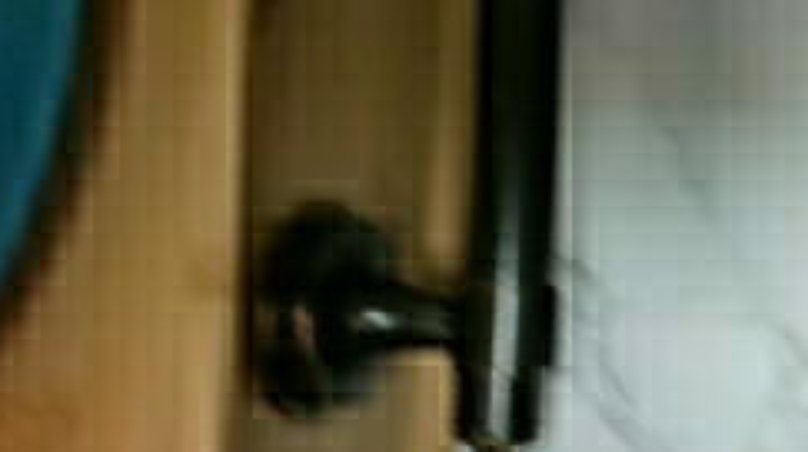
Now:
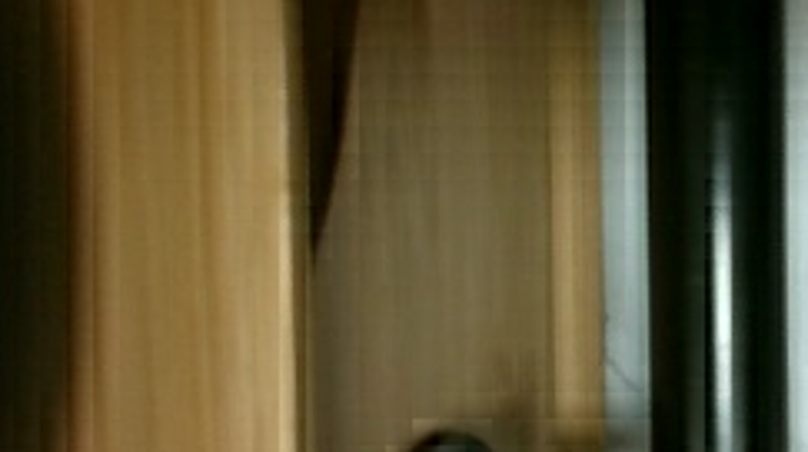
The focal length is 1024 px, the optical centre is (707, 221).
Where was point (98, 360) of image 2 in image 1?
[120, 80]
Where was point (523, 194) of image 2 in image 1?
[412, 77]
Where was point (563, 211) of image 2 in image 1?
[445, 103]
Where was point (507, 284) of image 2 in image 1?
[392, 133]
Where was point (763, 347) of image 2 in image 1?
[539, 147]
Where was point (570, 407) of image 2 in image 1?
[436, 238]
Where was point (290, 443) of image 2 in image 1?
[229, 133]
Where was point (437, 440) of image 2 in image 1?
[327, 206]
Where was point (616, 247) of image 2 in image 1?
hidden
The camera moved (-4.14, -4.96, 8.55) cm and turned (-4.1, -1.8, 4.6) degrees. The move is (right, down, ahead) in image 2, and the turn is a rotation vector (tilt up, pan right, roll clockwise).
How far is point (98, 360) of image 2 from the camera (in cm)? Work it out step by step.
Match in image 1: (120, 80)
Lens distortion: small
Without the rotation = (120, 80) rotated by (4.1, 1.8, -4.6) degrees = (144, 54)
Disparity in y = 54 − 360 = -306 px
Pixels from centre = 54 − 221 = -167 px
Depth = (focal length × move down − pixels from centre × move ahead) ÷ disparity = (1024 × (-4.96) − (-167) × 8.55) ÷ (-306) = (-5079.04 − (-1427.85)) ÷ (-306) = -3651.19 ÷ (-306) = 11.9 cm
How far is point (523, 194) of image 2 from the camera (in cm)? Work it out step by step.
Match in image 1: (412, 77)
Lens distortion: small
Without the rotation = (412, 77) rotated by (4.1, 1.8, -4.6) degrees = (430, 26)
Disparity in y = 26 − 194 = -168 px
Pixels from centre = 26 − 221 = -195 px
Depth = (focal length × move down − pixels from centre × move ahead) ÷ disparity = (1024 × (-4.96) − (-195) × 8.55) ÷ (-168) = (-5079.04 − (-1667.25)) ÷ (-168) = -3411.79 ÷ (-168) = 20.3 cm
